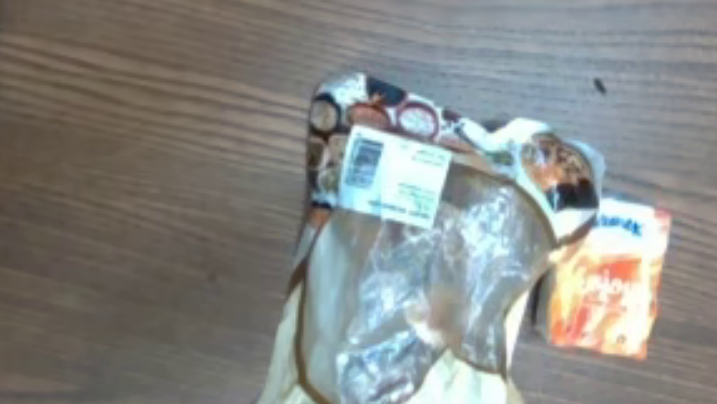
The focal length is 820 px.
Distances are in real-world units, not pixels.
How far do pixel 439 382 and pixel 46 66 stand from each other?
24.0 centimetres

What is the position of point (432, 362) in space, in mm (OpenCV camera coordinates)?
(34, 73, 379)

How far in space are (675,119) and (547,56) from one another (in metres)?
0.07

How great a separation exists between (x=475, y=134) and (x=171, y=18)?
159 mm

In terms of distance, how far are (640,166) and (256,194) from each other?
19.6 cm

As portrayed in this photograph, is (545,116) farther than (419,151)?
Yes

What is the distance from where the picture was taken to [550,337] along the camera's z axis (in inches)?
15.44

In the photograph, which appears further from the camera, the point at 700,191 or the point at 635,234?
the point at 700,191

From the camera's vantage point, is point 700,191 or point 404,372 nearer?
point 404,372

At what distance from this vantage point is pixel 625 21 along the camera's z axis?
411 millimetres

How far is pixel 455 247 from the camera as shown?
373 millimetres

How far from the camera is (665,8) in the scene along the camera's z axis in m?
0.41

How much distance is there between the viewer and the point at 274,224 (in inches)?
15.95

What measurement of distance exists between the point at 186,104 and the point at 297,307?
113 mm

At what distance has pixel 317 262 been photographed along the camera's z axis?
38.9 cm

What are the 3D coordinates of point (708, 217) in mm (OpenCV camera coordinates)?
(182, 8, 418)

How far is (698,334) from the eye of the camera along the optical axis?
421mm

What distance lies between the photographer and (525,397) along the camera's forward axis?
41.7 centimetres

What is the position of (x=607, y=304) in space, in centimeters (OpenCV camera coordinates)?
(12.0, 4.9, 38.9)

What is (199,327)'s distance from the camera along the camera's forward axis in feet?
1.33

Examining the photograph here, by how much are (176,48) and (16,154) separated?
92 mm
